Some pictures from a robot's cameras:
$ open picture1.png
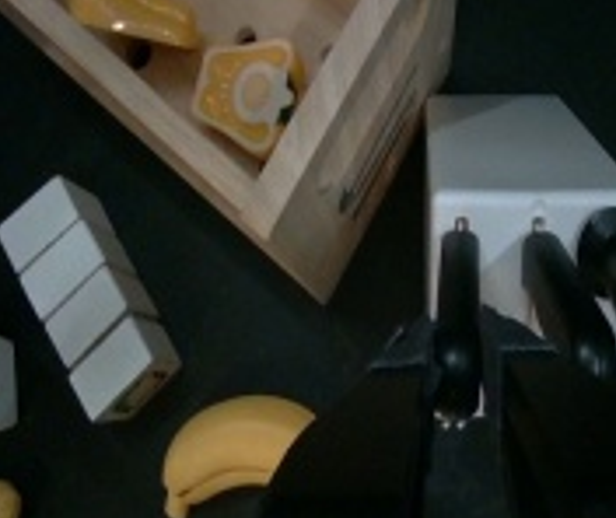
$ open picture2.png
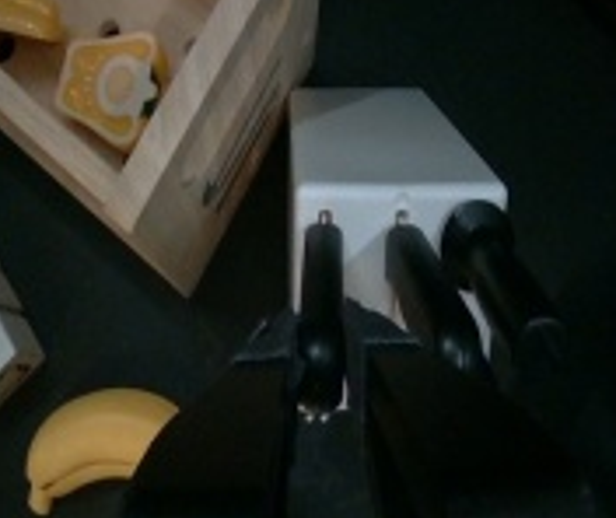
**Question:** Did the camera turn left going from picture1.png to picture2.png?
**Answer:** no

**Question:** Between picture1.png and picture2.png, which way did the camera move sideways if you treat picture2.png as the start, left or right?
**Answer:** left

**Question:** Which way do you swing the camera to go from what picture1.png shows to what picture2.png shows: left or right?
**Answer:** right

